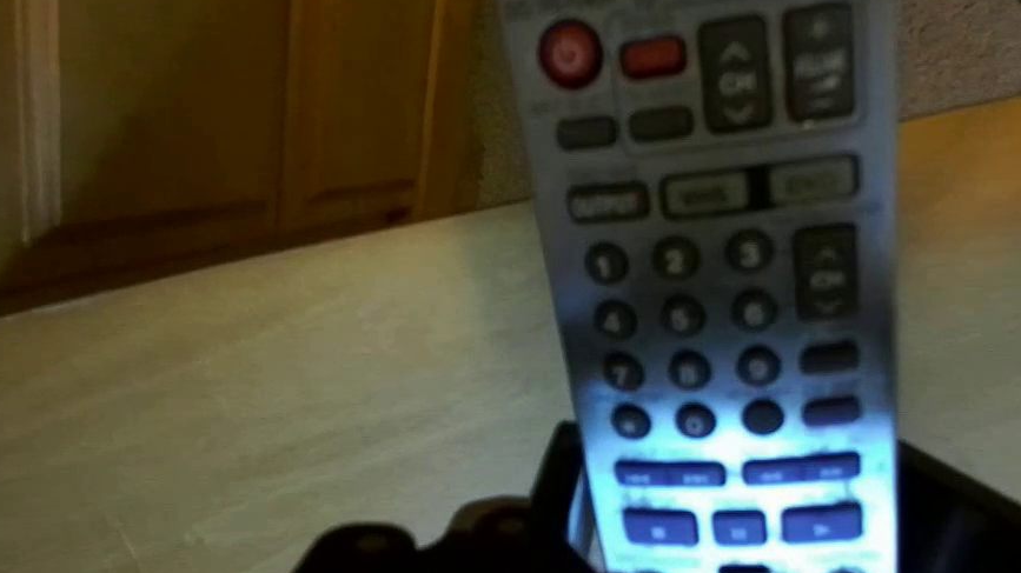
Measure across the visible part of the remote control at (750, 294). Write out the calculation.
Real size: about 4.8 cm
Opposite edges: (552, 294), (892, 294)
Apparent size = 892 - 552 = 340 px
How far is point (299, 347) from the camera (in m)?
0.203
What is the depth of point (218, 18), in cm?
29.4
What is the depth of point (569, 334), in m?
0.131
